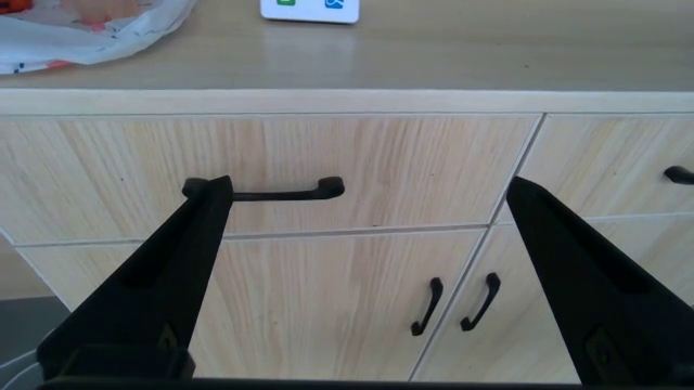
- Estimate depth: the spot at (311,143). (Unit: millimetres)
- About 252 mm from the camera.
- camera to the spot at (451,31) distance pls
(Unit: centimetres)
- 31.6 cm from the camera.
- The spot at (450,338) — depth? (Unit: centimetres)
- Estimated at 53.6 cm.
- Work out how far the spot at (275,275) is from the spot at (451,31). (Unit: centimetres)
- About 28.7 cm apart.
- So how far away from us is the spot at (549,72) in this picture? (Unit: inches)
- It's about 11.0 in away.
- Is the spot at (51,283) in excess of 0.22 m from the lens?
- Yep
